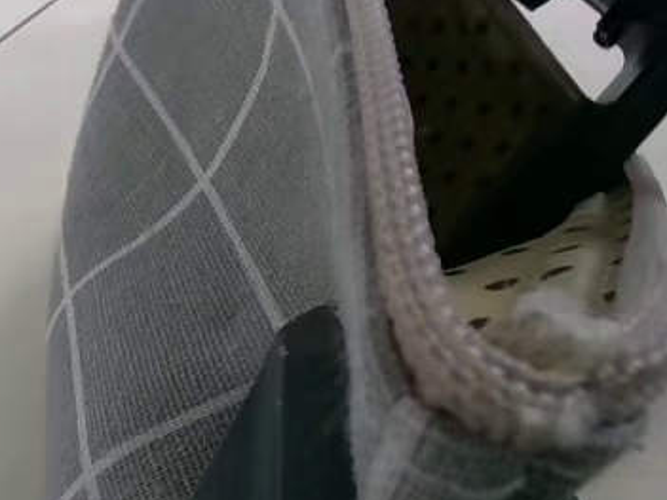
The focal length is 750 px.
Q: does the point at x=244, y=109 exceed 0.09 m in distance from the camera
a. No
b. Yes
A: b. Yes
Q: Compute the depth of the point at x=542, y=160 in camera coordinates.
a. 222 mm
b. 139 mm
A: b. 139 mm
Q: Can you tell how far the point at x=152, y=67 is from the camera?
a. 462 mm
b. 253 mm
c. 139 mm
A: c. 139 mm
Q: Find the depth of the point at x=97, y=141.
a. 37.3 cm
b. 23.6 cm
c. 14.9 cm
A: c. 14.9 cm
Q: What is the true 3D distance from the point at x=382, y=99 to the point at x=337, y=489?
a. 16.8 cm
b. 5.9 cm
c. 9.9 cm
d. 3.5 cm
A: d. 3.5 cm
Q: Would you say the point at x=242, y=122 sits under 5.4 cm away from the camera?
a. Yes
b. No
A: b. No
